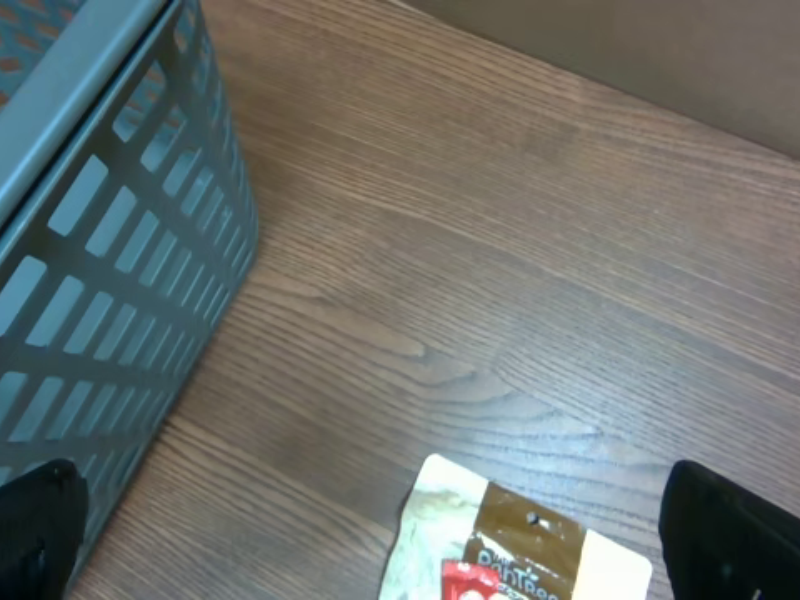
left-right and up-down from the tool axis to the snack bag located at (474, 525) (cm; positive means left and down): -6.9, +21.2
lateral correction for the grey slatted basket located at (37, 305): left
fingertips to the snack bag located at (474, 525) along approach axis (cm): 17.9
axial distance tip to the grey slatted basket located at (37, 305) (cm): 8.5
